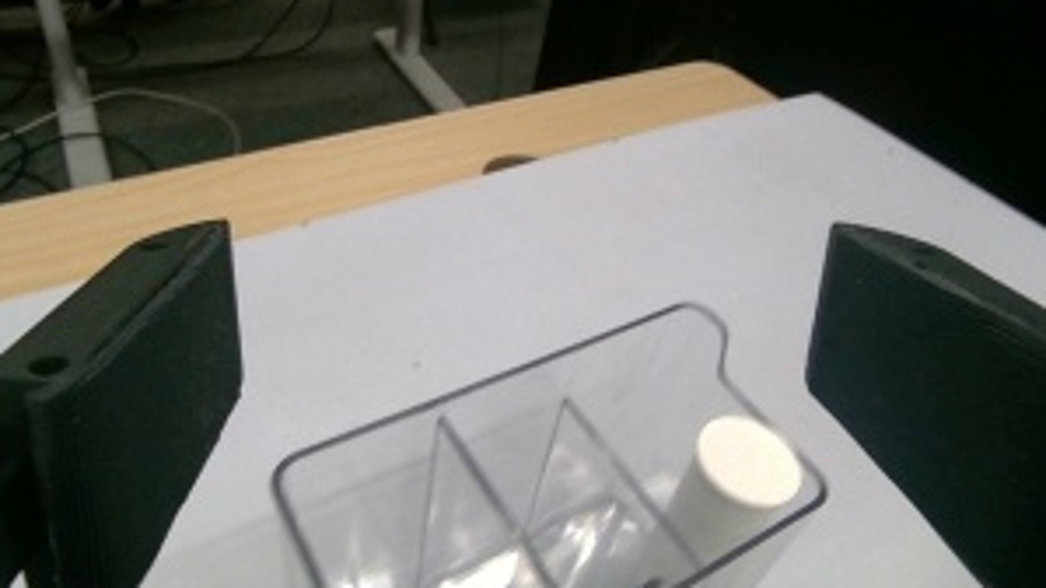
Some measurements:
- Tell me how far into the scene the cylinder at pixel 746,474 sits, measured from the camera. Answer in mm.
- 192 millimetres.
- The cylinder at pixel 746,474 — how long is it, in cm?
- 3.6 centimetres.
